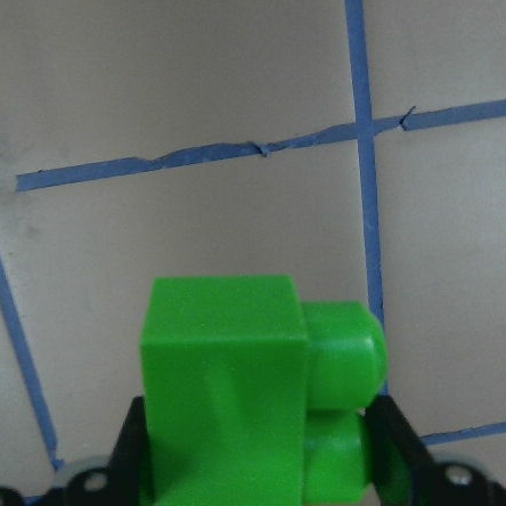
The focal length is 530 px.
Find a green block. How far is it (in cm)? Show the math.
Position in the image: (234, 351)
Opposite edges: (145, 390), (376, 390)
Size in the image = 376 − 145 = 231 px
Physical size ≈ 5.5 cm
Distance from the camera = focal length × physical size / size in the image = 530 × 5.5 / 231 = 12.6 cm
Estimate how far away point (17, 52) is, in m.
0.293
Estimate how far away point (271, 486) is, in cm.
12.7
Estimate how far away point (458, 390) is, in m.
0.384
